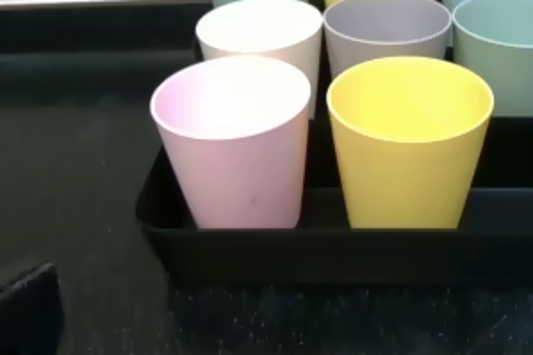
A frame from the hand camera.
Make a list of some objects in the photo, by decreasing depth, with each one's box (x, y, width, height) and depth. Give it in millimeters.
1. yellow cup: [326, 57, 168, 171]; 294 mm
2. pink cup: [152, 55, 160, 173]; 293 mm

